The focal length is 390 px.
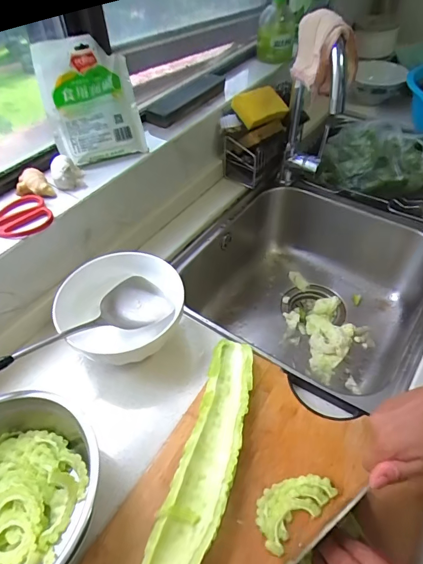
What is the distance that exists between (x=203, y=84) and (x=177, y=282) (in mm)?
443

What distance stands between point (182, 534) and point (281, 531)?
0.10 m

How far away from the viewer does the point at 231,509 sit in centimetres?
42.6

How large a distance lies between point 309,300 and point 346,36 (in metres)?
0.53

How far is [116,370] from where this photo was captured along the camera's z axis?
536mm

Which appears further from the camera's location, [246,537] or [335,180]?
[335,180]

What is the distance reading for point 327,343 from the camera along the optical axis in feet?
2.59

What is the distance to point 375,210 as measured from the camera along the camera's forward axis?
2.674 feet

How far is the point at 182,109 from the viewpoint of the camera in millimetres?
732

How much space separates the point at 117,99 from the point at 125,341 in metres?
0.38

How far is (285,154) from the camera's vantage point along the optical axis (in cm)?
85.1

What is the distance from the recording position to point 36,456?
1.430ft

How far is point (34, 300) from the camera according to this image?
1.971ft

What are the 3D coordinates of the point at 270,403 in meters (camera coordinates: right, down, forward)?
(0.076, 0.155, 0.499)

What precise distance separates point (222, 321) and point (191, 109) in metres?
0.43

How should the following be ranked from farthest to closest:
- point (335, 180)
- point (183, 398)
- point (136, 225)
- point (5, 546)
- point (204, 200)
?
point (335, 180) → point (204, 200) → point (136, 225) → point (183, 398) → point (5, 546)

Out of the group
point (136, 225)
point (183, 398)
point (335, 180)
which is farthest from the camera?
point (335, 180)

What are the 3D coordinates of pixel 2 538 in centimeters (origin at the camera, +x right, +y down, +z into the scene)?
(-21.2, 26.0, 39.7)

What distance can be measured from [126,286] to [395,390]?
0.42m

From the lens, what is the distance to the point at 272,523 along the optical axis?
1.316 feet

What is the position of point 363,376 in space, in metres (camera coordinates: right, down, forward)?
(0.294, 0.183, 0.758)

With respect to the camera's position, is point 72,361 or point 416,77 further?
point 416,77

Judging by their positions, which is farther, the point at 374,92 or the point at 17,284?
the point at 374,92
